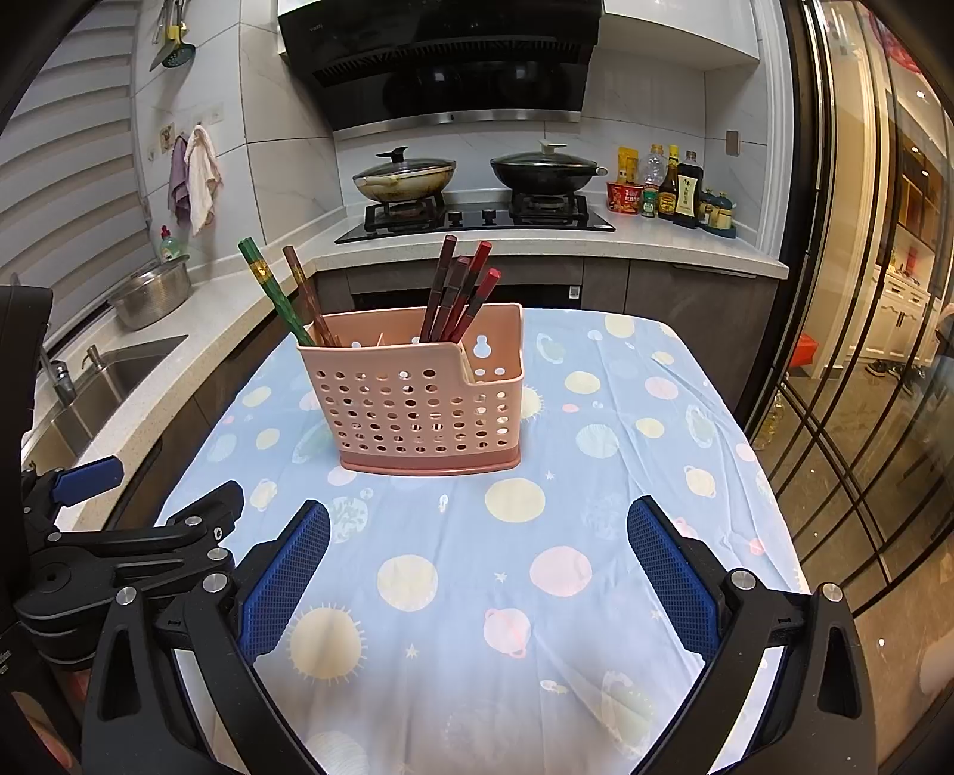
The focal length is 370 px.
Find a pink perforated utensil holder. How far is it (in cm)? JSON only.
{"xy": [402, 407], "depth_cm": 30.3}
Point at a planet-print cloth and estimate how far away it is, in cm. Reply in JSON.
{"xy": [482, 622], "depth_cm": 23.8}
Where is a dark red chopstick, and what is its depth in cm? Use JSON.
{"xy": [485, 246], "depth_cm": 21.3}
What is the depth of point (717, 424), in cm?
38.2
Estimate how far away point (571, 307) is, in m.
0.907
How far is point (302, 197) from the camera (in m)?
0.947
